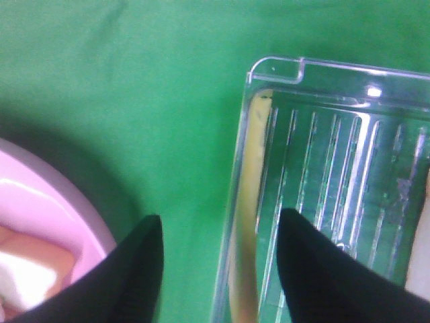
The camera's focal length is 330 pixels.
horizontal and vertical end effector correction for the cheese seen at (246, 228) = right: 10 millimetres, up: 9 millimetres
